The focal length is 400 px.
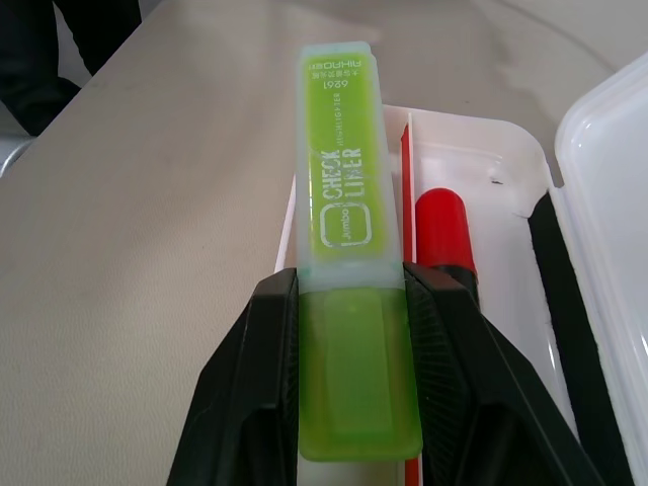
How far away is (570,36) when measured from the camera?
0.796ft

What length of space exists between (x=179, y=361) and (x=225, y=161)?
8.8 cm

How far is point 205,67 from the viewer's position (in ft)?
0.687

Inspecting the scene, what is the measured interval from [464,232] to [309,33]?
153 mm

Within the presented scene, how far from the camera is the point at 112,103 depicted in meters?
0.190

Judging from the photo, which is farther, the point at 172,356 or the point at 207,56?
the point at 207,56

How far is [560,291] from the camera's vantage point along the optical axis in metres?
0.138

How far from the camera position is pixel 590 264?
13.3 cm

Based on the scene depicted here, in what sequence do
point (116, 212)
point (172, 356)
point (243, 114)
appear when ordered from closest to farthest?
point (172, 356) < point (116, 212) < point (243, 114)

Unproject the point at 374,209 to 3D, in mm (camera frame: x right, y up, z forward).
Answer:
(13, 8, 97)

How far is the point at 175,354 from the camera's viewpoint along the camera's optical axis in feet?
0.418

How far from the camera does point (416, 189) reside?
6.46 inches

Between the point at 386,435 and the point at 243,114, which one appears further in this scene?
the point at 243,114

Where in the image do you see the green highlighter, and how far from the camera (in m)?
(345, 222), 0.096 m

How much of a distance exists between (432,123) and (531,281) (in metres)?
0.074

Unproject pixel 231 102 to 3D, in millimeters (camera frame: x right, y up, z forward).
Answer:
(-43, 68, 196)

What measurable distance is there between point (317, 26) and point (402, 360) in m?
0.210

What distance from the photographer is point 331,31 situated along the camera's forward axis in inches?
8.98
